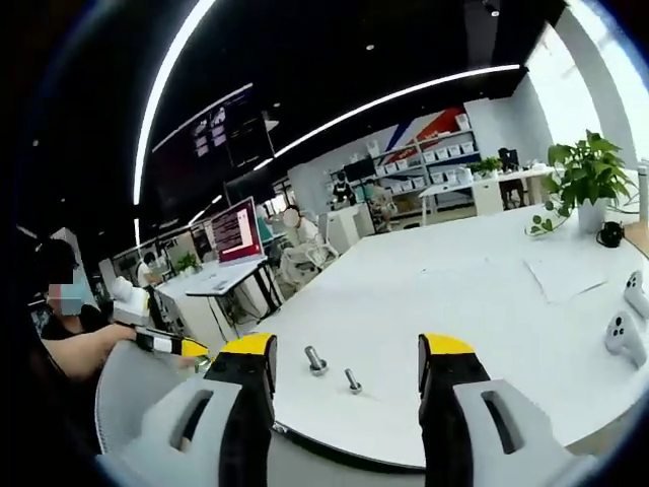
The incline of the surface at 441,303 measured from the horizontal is 0°.
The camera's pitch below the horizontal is 11°.
